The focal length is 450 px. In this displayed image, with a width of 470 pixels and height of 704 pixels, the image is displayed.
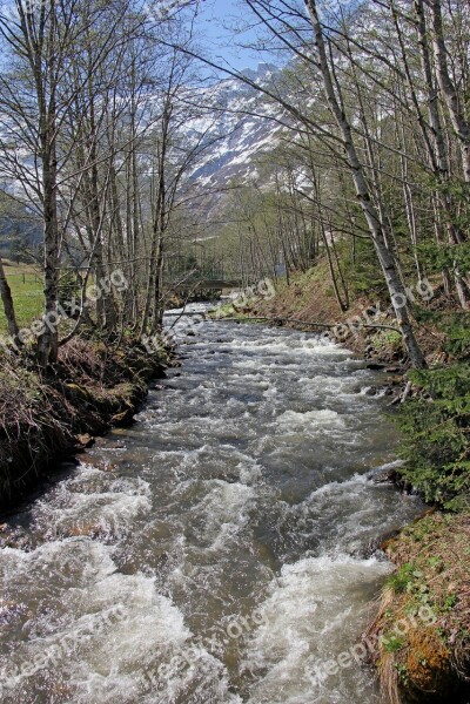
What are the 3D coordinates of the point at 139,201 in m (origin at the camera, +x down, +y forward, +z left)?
(-6.21, 18.55, 3.94)

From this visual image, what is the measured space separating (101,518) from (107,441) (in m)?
2.65

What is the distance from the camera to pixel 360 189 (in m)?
4.51

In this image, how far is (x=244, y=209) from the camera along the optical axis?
4031 cm

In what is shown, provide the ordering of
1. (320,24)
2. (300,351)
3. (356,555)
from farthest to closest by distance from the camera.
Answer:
(300,351), (356,555), (320,24)

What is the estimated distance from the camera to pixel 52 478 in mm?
6871

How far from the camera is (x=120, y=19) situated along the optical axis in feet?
21.6

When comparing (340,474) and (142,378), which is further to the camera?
(142,378)

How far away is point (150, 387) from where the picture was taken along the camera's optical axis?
482 inches

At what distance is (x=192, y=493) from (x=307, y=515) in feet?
5.42

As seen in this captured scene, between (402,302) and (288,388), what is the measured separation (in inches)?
287

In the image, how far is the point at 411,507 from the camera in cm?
579

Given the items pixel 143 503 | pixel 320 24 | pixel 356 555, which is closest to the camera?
pixel 320 24

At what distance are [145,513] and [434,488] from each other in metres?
3.58

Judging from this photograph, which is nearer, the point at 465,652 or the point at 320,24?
the point at 465,652

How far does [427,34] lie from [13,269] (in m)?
47.3

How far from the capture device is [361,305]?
19422 mm

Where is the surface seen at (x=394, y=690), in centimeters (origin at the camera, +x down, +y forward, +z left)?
(235, 313, -110)

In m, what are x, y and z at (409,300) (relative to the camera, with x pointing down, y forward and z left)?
(-0.57, 4.98, -1.93)

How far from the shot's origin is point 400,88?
33.6 feet

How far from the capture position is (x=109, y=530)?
18.1ft

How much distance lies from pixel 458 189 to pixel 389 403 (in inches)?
264

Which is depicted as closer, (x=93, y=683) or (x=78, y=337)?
(x=93, y=683)
